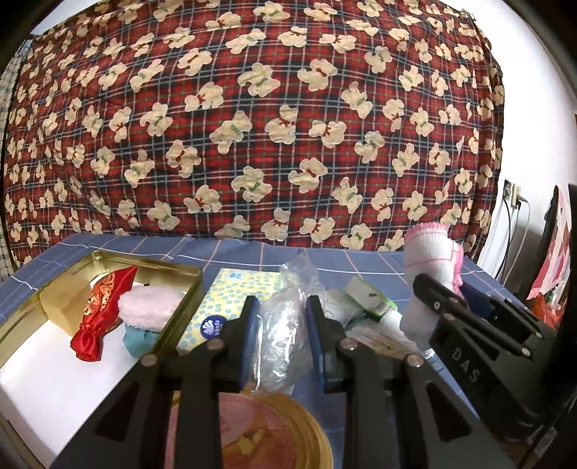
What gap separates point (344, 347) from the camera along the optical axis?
74 mm

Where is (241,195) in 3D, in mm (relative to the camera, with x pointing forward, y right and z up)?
(417, -80, 100)

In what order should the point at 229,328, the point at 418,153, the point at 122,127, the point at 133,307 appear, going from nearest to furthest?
the point at 229,328 < the point at 133,307 < the point at 122,127 < the point at 418,153

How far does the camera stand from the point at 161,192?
0.392 meters

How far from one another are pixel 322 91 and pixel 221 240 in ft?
1.179

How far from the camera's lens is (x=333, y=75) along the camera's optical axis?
0.321 meters

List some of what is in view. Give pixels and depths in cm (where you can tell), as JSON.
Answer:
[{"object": "gold tin", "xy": [180, 307], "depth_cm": 17.6}, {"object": "pink fluffy puff", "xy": [150, 305], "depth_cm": 17.1}, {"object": "red satin pouch", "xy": [97, 318]}, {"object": "crinkly clear plastic bag", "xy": [283, 325]}, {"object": "tan block", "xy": [61, 307]}, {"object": "yellow tissue pack", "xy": [224, 303], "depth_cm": 18.9}]

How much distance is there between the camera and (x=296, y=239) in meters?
0.482

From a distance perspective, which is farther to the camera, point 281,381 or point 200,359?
point 281,381

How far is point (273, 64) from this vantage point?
0.305m

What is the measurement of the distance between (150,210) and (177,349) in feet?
1.224

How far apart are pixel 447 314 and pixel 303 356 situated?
0.079m

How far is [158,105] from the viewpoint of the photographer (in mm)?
312

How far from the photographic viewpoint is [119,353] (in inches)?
6.08

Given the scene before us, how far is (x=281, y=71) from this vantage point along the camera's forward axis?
31.3 cm

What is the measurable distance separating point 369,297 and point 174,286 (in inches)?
9.45

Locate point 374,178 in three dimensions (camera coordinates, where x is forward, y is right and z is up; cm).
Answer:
(43.7, 20.1, 14.9)

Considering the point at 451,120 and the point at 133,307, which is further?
the point at 451,120
